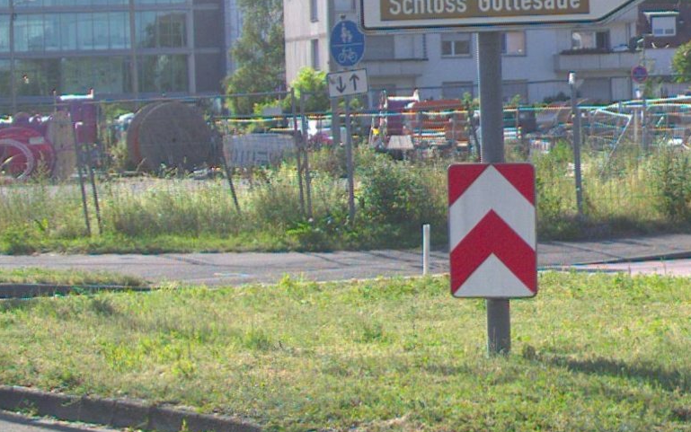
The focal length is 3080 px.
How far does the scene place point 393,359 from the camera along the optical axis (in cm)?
1686

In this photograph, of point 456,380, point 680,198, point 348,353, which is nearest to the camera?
point 456,380

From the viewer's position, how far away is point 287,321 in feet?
65.4

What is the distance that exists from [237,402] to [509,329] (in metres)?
3.86

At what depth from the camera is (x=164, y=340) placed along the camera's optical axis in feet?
61.2

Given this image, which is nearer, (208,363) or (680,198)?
(208,363)

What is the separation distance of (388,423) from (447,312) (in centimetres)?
700

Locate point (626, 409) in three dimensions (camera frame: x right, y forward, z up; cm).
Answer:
(127, 1395, -87)

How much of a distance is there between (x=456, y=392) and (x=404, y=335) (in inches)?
179

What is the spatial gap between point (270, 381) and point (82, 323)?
450 centimetres

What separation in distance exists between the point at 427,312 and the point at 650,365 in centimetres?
539

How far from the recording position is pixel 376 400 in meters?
15.1

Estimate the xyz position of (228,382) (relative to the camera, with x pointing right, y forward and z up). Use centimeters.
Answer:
(-62, 1655, -88)

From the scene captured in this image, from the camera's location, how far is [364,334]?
1934 centimetres

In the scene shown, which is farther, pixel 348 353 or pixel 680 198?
pixel 680 198

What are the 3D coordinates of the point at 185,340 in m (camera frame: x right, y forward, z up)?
(-0.96, 18.63, -0.75)

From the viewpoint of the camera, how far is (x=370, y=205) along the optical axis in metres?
38.6

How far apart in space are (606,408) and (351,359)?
3259mm

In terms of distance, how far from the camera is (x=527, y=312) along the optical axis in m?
20.9

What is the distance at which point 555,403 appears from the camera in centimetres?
1395

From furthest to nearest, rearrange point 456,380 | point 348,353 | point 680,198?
point 680,198 → point 348,353 → point 456,380

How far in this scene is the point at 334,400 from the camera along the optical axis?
15.1m
